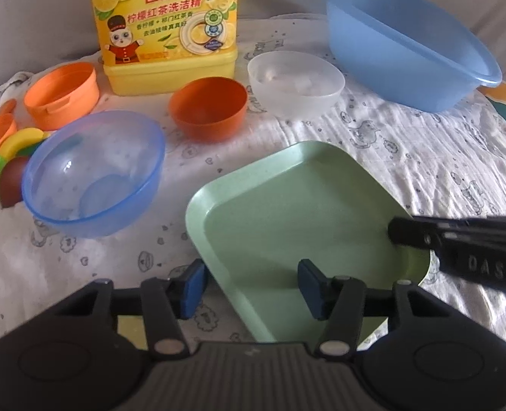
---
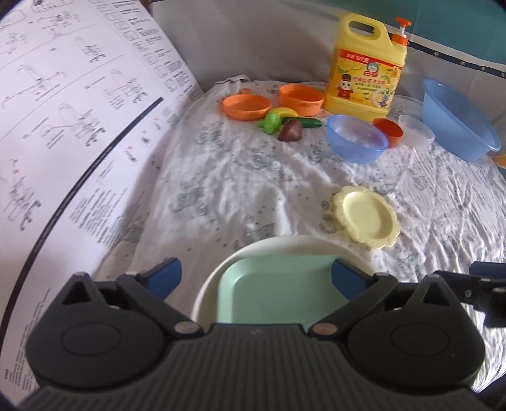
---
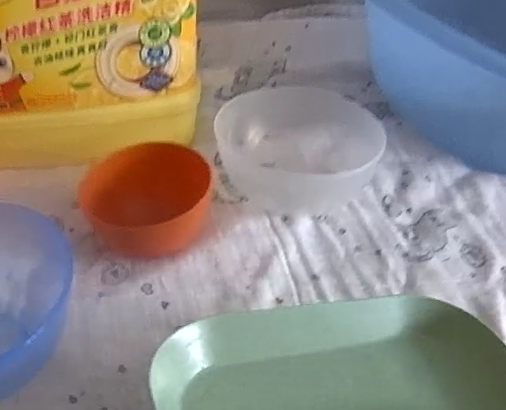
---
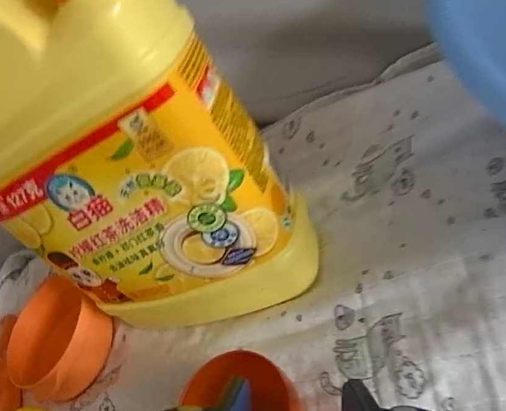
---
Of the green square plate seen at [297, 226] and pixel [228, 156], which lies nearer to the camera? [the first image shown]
the green square plate seen at [297, 226]
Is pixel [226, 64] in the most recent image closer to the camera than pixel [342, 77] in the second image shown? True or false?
true
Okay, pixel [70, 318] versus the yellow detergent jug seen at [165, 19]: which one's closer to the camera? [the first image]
pixel [70, 318]
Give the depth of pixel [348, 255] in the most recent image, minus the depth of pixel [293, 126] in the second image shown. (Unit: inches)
-4.6 inches
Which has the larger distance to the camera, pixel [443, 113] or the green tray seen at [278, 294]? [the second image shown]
pixel [443, 113]
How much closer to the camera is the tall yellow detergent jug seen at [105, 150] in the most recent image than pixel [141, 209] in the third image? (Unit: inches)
4.7 inches
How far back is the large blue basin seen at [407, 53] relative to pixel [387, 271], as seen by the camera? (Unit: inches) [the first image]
1.5 inches
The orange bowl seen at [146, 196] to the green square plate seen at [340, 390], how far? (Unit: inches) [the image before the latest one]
6.4 inches
